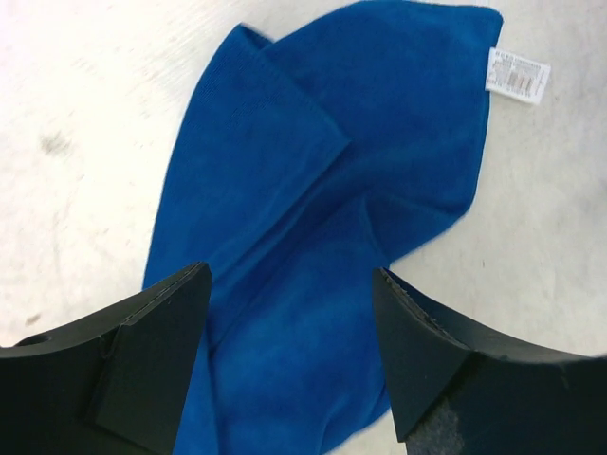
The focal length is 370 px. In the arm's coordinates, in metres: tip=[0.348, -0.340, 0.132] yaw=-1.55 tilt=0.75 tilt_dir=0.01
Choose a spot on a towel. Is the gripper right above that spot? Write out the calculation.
Towel: pixel (322, 218)
Where the gripper would land: (295, 238)
Gap right in the picture ≈ 0.018 m
Gap up in the picture ≈ 0.013 m
Picture right, in the arm's axes = (cos(yaw), sin(yaw)) = (cos(-1.55), sin(-1.55)) = (0.021, -1.000)
Picture up, in the arm's axes = (-sin(yaw), cos(yaw)) = (1.000, 0.021)
Move = gap right × picture right + gap up × picture up = 0.018 × (0.021, -1.000) + 0.013 × (1.000, 0.021) = (0.013, -0.018) m
Goal = tip + move = (0.348, -0.340) + (0.013, -0.018) = (0.361, -0.358) m
Distance to move = √(0.013² + (-0.018)²) = 0.022 m
Lined up (within 0.02 m)? 0.022 ≥ 0.02, so no
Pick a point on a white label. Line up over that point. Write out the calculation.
White label: pixel (518, 74)
Where the gripper would land: (295, 238)
Gap right in the picture ≈ 0.140 m
Gap up in the picture ≈ 0.105 m
Picture right, in the arm's axes = (cos(yaw), sin(yaw)) = (cos(-1.55), sin(-1.55)) = (0.021, -1.000)
Picture up, in the arm's axes = (-sin(yaw), cos(yaw)) = (1.000, 0.021)
Move = gap right × picture right + gap up × picture up = 0.140 × (0.021, -1.000) + 0.105 × (1.000, 0.021) = (0.108, -0.138) m
Goal = tip + move = (0.348, -0.340) + (0.108, -0.138) = (0.456, -0.478) m
Distance to move = √(0.108² + (-0.138)²) = 0.175 m
Already lined up (within 0.02 m)? 0.175 ≥ 0.02, so no
